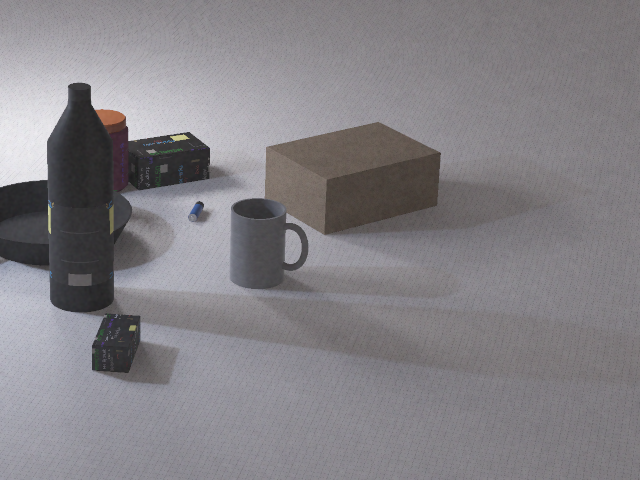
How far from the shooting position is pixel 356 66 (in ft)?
11.603

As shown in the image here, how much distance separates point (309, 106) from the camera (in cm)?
332.2

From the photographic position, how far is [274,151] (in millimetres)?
2866

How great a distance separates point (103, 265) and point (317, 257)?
0.358 m

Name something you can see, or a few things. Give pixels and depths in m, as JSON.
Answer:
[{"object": "bottle", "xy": [80, 207], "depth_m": 2.469}]

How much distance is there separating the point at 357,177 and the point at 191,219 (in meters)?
0.262

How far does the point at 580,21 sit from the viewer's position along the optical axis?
12.671 feet

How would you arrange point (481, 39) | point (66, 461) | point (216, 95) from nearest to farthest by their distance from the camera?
point (66, 461) → point (216, 95) → point (481, 39)

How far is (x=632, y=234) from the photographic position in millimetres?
2854

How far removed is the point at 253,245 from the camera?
2595 mm

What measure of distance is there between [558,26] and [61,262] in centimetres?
163.1

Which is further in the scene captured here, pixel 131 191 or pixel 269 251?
pixel 131 191

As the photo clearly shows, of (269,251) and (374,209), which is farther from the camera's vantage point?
(374,209)

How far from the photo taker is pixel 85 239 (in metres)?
2.489

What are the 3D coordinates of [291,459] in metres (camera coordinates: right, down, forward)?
(-0.034, 0.260, 2.199)

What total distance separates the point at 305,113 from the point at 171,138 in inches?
14.42

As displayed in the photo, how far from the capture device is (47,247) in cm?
263.3

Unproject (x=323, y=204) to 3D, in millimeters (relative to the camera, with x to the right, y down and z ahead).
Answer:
(5, -53, 2788)
